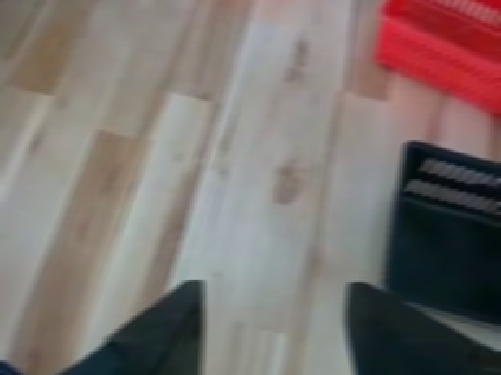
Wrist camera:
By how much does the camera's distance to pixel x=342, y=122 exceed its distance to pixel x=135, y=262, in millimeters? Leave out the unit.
70
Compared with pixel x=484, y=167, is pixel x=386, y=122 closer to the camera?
no
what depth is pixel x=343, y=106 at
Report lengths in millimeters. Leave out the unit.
411
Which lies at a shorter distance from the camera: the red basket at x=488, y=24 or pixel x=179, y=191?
pixel x=179, y=191
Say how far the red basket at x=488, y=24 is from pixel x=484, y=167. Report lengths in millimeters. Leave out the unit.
190
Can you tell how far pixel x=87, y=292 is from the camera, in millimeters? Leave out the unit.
322
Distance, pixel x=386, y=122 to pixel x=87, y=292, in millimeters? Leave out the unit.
271
